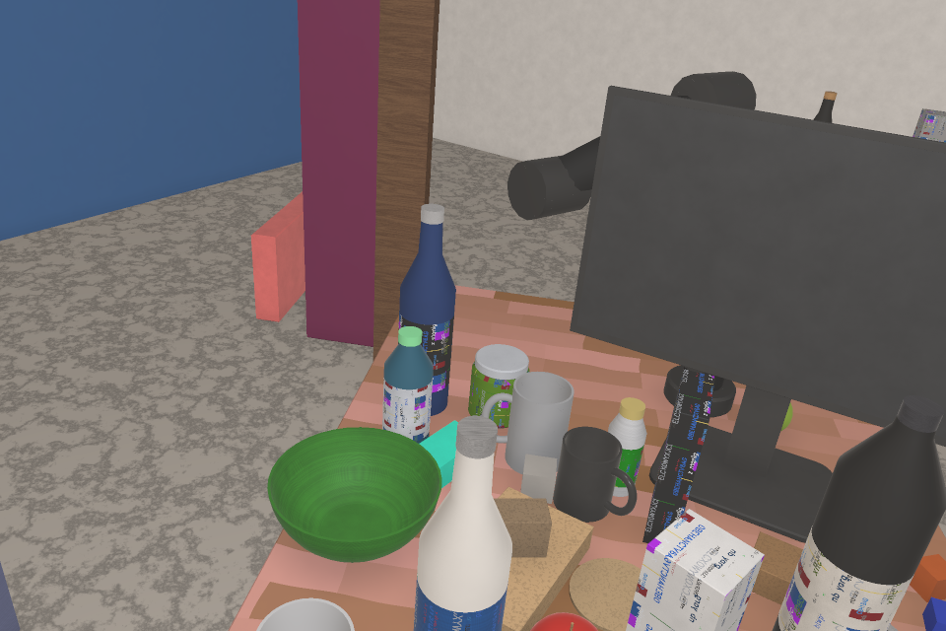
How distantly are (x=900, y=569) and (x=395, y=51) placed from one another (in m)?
1.644

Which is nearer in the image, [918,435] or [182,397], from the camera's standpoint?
[918,435]

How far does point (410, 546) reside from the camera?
33.40 inches

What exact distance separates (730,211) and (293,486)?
600 millimetres

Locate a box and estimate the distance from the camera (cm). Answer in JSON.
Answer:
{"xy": [526, 525], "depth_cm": 77.8}

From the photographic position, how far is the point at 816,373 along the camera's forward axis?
89.7 centimetres

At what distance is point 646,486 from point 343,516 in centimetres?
39.0

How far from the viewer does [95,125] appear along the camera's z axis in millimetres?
3153

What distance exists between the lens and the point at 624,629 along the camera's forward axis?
2.512ft

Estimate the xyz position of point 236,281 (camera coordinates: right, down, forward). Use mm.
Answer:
(-895, -128, 2829)

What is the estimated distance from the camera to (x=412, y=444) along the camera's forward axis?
897mm

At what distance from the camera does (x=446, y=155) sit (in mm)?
4560

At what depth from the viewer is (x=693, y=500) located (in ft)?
3.123

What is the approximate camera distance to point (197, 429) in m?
2.026

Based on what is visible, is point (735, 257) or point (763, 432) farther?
point (763, 432)

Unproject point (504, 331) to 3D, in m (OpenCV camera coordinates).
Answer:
(0.054, 0.028, 1.312)

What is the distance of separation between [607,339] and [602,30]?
3.424 metres

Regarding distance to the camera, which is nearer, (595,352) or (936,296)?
(936,296)
